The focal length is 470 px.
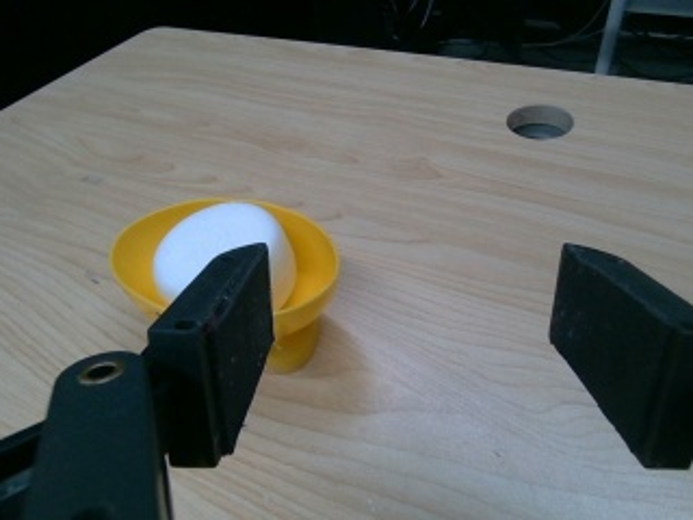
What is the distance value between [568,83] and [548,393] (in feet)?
0.954

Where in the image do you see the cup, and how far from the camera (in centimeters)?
(310, 265), 23.8 centimeters

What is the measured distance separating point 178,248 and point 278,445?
0.104 meters

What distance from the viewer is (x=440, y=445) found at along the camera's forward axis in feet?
0.676

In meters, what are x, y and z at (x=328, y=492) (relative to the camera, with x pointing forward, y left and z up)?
(0.201, 0.008, -0.099)

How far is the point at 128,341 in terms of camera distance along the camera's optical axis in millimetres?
279

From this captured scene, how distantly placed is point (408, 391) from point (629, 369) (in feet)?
0.521

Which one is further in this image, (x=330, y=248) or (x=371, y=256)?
(x=371, y=256)

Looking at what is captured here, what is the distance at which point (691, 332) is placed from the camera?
0.064m

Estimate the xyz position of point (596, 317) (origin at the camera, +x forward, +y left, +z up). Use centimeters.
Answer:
(8.4, -4.6, -1.1)

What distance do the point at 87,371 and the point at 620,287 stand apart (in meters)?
0.084

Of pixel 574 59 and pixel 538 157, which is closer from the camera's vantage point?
pixel 538 157

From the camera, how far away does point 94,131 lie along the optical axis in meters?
0.470

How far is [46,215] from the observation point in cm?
38.4

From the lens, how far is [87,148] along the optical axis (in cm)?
44.8

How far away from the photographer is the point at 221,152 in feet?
1.319

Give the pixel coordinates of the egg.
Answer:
(213, 245)

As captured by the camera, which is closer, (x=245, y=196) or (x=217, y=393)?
(x=217, y=393)

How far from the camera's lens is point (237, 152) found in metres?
0.398
